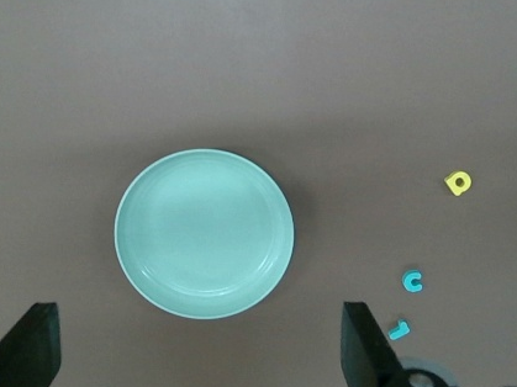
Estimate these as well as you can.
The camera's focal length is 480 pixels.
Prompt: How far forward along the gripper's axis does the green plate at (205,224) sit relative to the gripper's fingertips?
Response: approximately 38 centimeters

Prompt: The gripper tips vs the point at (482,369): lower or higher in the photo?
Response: higher

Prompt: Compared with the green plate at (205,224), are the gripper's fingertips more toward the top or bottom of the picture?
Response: bottom

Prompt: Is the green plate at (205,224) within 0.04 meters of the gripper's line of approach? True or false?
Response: false

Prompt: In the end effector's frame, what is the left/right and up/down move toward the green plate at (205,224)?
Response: left 2 centimeters, then down 8 centimeters

